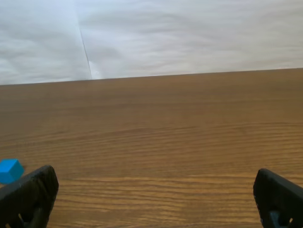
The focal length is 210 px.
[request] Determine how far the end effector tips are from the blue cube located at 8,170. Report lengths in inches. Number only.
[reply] 12.3
